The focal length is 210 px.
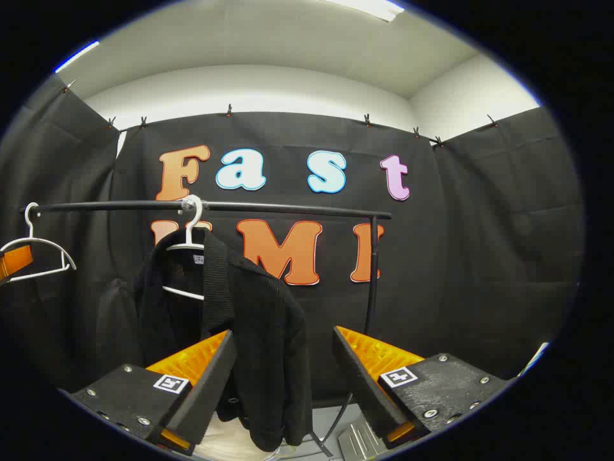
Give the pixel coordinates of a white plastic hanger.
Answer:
[188, 246]

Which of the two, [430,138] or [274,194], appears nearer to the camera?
[274,194]

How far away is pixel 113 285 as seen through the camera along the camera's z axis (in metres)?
0.69

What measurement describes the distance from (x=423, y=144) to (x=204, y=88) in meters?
1.67

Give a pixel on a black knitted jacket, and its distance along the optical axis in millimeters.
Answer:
(242, 321), 264 millimeters

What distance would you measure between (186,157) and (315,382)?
163.3 centimetres

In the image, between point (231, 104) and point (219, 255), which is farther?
point (231, 104)

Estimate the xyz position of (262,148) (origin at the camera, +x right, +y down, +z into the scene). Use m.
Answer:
(-0.220, -0.494, 0.979)

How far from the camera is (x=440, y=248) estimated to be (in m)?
1.12

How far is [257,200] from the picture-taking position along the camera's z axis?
36.59 inches

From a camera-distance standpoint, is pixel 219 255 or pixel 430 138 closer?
pixel 219 255

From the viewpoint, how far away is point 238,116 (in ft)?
3.23

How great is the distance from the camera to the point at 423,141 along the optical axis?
1.25 m

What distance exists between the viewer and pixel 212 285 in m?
0.25

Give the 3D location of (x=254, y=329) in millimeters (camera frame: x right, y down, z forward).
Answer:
(-73, 165, 260)

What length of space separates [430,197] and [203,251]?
133.1 cm

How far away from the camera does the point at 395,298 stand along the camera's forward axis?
1.01 metres

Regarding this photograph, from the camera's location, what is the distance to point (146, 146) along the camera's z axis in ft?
2.74

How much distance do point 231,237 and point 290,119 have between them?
2.750 feet
